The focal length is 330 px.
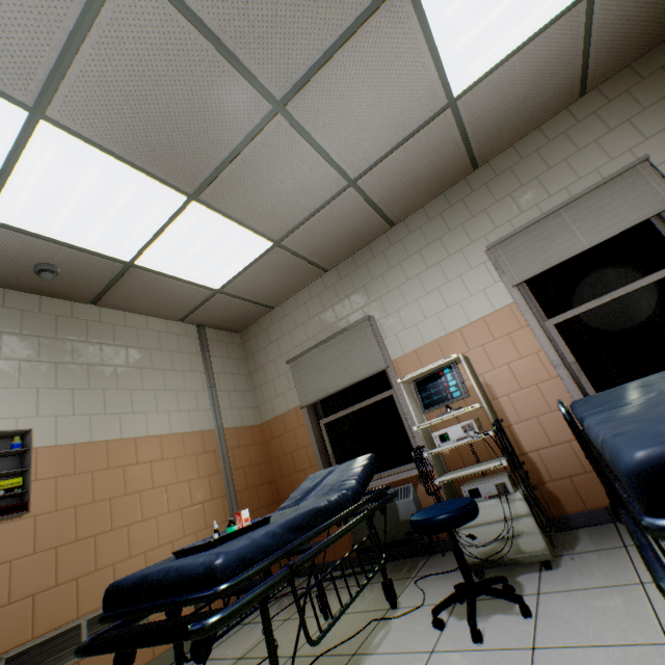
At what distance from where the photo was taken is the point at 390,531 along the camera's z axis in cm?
322

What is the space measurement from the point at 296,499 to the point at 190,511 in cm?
139

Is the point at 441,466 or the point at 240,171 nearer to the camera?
the point at 240,171

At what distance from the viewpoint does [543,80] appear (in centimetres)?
276

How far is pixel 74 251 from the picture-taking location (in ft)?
9.33

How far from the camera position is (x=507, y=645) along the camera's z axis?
1.57 m

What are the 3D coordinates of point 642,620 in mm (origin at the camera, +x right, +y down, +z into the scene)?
(1338, 1244, 1435)

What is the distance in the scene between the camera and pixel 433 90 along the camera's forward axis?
8.32 ft

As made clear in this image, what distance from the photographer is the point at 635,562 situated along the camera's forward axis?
74.0 inches

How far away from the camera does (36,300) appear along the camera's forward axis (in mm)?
3125

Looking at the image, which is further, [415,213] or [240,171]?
[415,213]

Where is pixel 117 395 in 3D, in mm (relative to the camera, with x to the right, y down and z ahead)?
(-2138, 626, 3312)

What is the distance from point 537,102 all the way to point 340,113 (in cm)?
186

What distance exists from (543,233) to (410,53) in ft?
6.07

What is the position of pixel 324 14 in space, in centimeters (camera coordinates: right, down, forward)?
(-4, -182, 191)

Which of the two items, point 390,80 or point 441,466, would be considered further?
point 441,466

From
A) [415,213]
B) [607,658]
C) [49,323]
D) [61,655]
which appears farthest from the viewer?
[415,213]

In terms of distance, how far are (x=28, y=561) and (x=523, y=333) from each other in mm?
4240

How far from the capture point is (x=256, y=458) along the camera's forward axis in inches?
170

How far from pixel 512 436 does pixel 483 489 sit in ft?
2.52

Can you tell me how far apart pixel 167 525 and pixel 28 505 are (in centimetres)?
115

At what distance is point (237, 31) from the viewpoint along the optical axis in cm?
186

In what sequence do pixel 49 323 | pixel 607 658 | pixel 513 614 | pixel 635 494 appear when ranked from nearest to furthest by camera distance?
pixel 635 494 < pixel 607 658 < pixel 513 614 < pixel 49 323
